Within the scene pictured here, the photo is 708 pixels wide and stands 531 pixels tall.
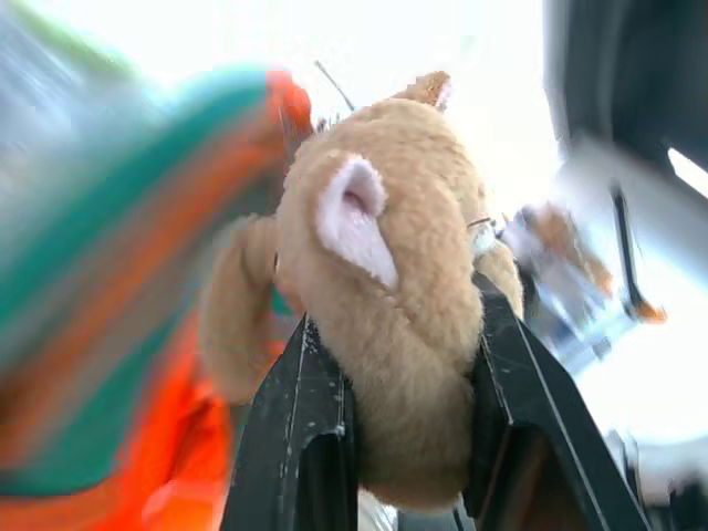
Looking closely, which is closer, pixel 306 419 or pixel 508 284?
pixel 306 419

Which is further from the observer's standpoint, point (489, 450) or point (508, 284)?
point (508, 284)

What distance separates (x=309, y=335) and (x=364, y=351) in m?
0.01

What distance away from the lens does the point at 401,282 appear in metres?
0.07

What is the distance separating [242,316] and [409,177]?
6.3 cm

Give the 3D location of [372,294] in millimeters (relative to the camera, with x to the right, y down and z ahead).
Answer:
(3, 4, 66)

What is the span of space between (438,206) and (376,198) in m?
0.01

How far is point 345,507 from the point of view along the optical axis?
2.51 inches

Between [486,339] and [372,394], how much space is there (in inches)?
0.76

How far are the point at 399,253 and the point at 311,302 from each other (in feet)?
0.06

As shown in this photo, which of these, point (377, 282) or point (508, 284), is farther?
point (508, 284)

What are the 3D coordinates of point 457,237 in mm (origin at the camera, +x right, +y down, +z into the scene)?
(17, -5, 70)

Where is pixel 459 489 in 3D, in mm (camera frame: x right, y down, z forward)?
(17, 35, 68)

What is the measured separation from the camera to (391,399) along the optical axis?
65 mm

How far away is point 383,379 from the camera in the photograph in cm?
6.4

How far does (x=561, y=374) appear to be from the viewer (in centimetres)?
6.4

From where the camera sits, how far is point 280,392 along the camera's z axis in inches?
2.53

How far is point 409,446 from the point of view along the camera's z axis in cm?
6.6

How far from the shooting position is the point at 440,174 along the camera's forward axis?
0.255ft

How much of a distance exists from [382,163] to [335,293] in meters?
0.03

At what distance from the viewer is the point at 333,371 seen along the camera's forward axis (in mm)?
65
